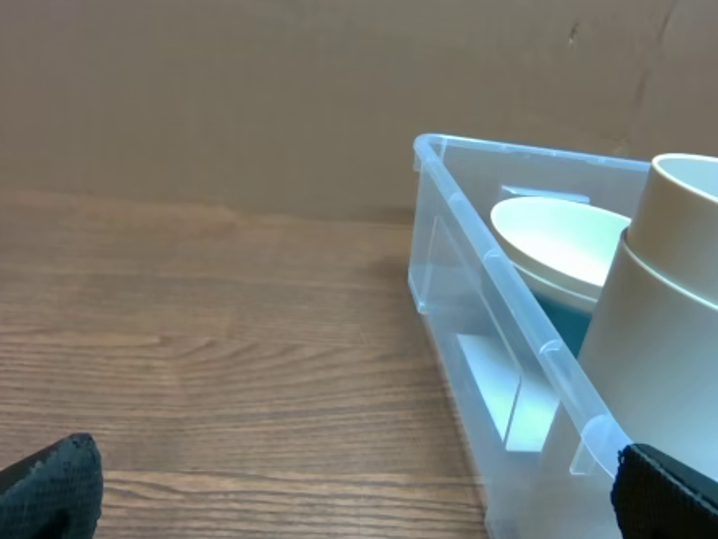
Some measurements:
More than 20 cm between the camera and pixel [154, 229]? yes
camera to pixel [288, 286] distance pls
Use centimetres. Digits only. 47.5
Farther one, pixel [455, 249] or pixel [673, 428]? pixel [455, 249]
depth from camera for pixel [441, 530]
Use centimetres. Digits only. 28.0
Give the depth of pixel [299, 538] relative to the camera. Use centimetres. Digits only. 26.5
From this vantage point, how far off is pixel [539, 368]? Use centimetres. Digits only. 21.6
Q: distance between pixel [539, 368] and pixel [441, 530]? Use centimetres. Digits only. 12.2
